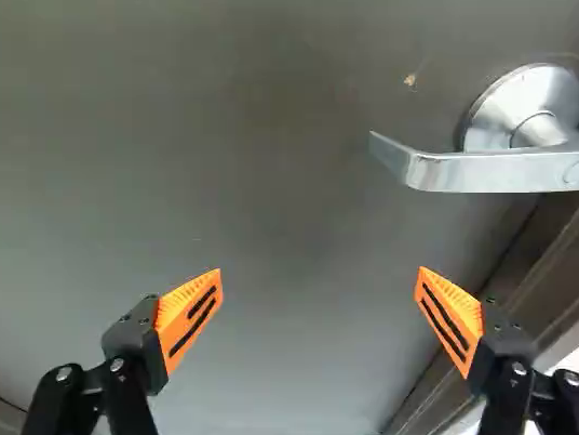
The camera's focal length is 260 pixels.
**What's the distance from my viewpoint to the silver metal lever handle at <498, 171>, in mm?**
Estimated at 136 mm.

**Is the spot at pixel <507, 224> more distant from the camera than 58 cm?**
no

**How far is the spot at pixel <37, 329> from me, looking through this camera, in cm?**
Looks like 39.5 cm.

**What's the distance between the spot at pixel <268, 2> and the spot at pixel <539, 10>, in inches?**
Roughly 6.6 in in a straight line.

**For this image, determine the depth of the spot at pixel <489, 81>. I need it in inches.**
It's about 6.6 in away.

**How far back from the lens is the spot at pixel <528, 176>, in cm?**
About 13.5 cm from the camera.

